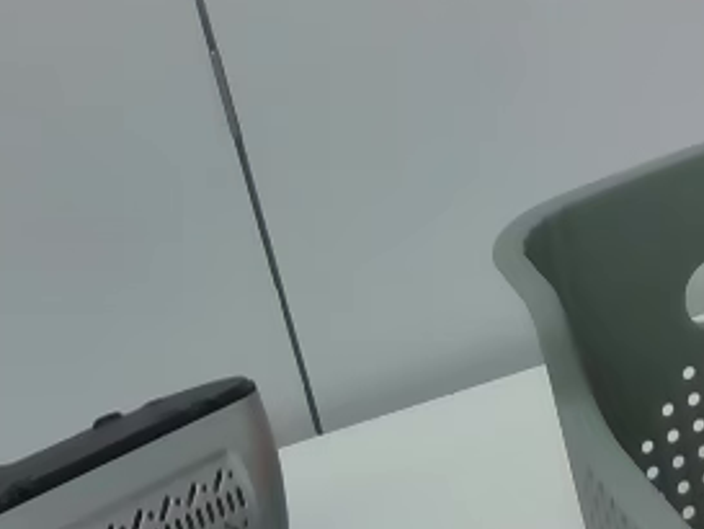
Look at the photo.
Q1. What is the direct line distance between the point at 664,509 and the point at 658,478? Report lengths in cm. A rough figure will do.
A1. 16 cm

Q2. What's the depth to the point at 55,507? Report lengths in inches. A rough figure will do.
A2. 15 in

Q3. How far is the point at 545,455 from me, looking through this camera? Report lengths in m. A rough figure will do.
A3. 0.74 m

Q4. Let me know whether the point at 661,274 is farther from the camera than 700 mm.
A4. no

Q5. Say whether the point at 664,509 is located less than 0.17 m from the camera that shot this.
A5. no

